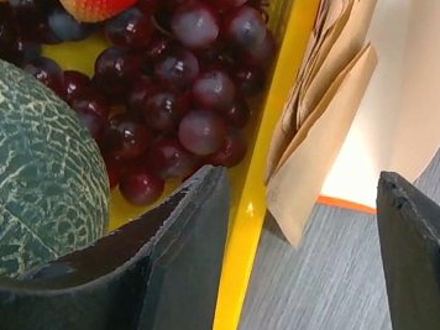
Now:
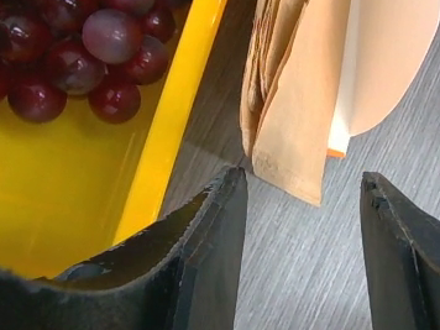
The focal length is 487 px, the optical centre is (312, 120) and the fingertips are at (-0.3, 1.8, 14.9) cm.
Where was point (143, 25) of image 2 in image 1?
[225, 118]
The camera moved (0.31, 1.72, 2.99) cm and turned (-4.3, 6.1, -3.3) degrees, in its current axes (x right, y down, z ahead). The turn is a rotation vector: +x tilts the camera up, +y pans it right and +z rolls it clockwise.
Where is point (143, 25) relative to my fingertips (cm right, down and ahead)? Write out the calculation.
Match in image 1: (225, 118)
Lens distortion: small
Without the rotation = (225, 118) rotated by (4.3, -6.1, 3.3) degrees = (171, 74)
Disparity in y = 74 - 25 = 49 px
Pixels from centre = 74 - 120 = -46 px
Depth = (focal length * move down - pixels from centre * move ahead) / disparity = (487 * 1.72 - (-46) * 2.99) / 49 = (837.64 - (-137.54)) / 49 = 975.18 / 49 = 19.9 cm
Right of the camera = (x - centre x) * depth / focal length = (143 - 312) * 19.9 / 487 = -6.9 cm
Down from the camera = (y - centre y) * depth / focal length = (25 - 120) * 19.9 / 487 = -3.9 cm
From the fingertips = (right, down, depth) - fingertips = (-6.9, -3.9, 19.9) - (-0.3, 1.8, 14.9) = (-6.6, -5.7, 5.0) cm
Between the fingers? no
